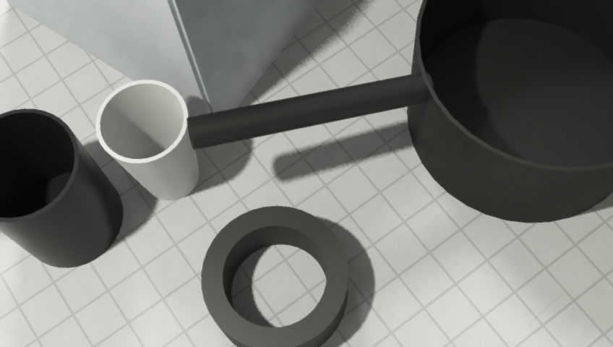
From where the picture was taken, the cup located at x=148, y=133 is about sixty-one centimetres away.
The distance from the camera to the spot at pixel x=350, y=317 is fifty-nine centimetres.
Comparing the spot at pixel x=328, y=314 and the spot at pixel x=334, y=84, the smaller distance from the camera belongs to the spot at pixel x=328, y=314.
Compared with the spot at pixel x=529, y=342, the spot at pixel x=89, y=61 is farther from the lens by eleven centimetres.
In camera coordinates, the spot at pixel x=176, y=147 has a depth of fifty-four centimetres.
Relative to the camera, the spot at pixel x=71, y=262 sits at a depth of sixty centimetres.
